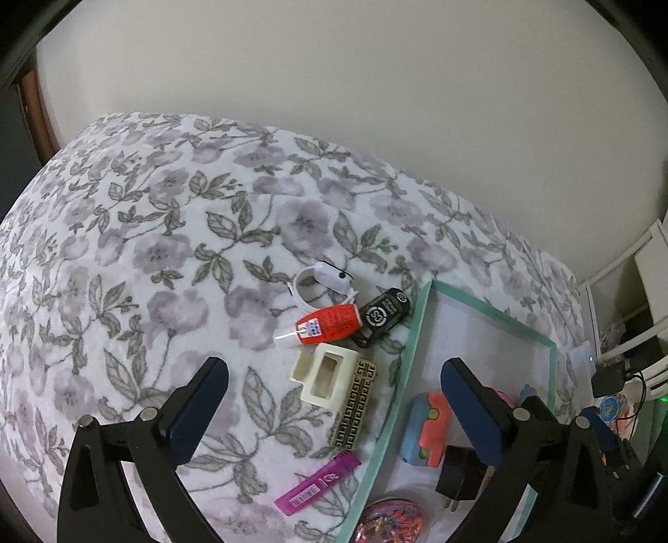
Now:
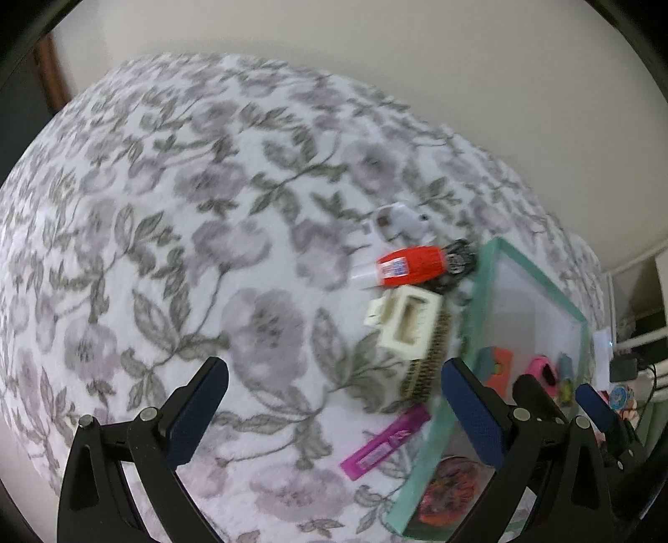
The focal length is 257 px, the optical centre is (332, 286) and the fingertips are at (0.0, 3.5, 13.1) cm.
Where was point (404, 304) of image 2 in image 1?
[321, 361]
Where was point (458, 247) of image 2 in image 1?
[383, 299]
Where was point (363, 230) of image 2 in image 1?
[289, 292]
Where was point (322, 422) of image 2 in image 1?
[256, 464]
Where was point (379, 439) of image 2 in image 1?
[309, 481]
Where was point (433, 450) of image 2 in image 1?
[367, 492]
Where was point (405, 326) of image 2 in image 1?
[329, 380]
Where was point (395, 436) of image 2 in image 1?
[324, 478]
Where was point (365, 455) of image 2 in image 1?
[296, 495]
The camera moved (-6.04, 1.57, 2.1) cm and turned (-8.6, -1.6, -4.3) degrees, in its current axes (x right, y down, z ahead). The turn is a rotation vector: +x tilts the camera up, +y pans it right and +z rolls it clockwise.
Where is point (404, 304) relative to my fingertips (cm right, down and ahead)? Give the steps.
Match in image 1: (321, 361)
Lens distortion: small
Without the rotation = (321, 361) rotated by (8.6, 1.6, 4.3) degrees = (324, 320)
Shift in x = 324 - 404 = -80 px
Pixels from centre = 324 - 332 = -8 px
Depth = (focal length * move right - pixels from centre * move ahead) / shift = (257 * (-6.04) - (-8) * 2.1) / (-80) = (-1552.28 - (-16.8)) / (-80) = -1535.48 / (-80) = 19.2 cm
Right of the camera: about 5.5 cm
Down from the camera: about 1.4 cm
Offset = (right, down, depth) - fingertips = (5.5, 1.4, 19.2) - (0.0, 3.5, 13.1) = (5.5, -2.1, 6.1) cm
If I closed now, would that point be between the fingertips? no
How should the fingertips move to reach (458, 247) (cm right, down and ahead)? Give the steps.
Match in image 1: (383, 299)
Lens distortion: too large to triangulate
Depth: about 21.1 cm
Right of the camera: about 11.4 cm
Down from the camera: about -3.5 cm
Offset = (right, down, depth) - fingertips = (11.4, -3.5, 21.1) - (0.0, 3.5, 13.1) = (11.4, -7.0, 8.0) cm
If I closed now, would that point be between the fingertips? no
